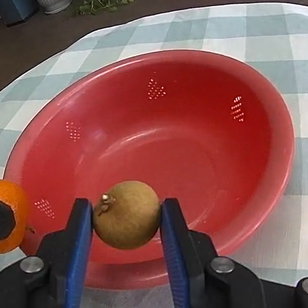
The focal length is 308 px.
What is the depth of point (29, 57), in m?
1.812
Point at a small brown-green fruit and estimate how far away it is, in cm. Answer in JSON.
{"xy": [127, 221], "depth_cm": 11.0}
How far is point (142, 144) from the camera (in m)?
0.265
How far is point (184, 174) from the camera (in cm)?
22.8
